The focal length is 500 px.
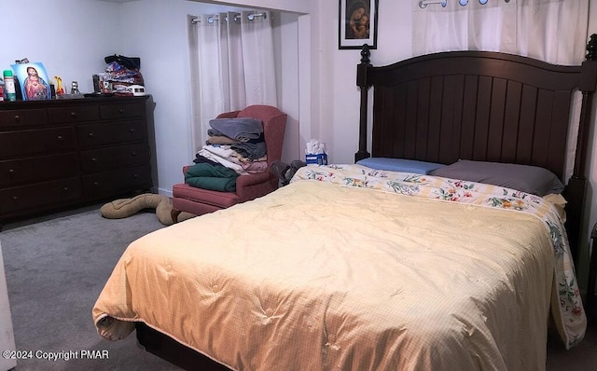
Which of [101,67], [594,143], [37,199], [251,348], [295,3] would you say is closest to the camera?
[251,348]

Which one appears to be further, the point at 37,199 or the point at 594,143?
the point at 37,199

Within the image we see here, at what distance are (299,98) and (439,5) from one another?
123 centimetres

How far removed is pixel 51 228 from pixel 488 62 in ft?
12.4

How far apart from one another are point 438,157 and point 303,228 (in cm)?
145

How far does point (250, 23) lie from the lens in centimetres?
418

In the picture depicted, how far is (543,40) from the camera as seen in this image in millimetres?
2924

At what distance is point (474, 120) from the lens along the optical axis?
3.20 metres

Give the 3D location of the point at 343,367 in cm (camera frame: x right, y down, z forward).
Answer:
(14, 57, 155)

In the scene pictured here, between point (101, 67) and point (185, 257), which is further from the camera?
point (101, 67)

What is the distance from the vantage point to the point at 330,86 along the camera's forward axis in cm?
392

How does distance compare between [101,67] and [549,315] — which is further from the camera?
[101,67]

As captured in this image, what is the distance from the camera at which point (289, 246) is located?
2.09m

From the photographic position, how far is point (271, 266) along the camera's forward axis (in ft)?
6.15

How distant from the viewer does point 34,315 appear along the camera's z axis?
284 centimetres

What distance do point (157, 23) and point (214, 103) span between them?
3.96 ft

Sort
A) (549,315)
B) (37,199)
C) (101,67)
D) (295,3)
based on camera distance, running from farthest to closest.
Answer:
(101,67)
(37,199)
(295,3)
(549,315)

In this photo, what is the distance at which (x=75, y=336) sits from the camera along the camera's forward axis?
262cm

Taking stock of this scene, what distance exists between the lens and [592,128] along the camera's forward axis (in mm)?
2844

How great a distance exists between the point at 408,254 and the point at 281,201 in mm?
1026

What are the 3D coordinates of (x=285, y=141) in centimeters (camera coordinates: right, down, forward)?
(-11, -38, 426)

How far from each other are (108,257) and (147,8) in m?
2.73

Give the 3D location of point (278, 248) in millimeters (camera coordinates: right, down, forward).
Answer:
(-83, 261, 2064)
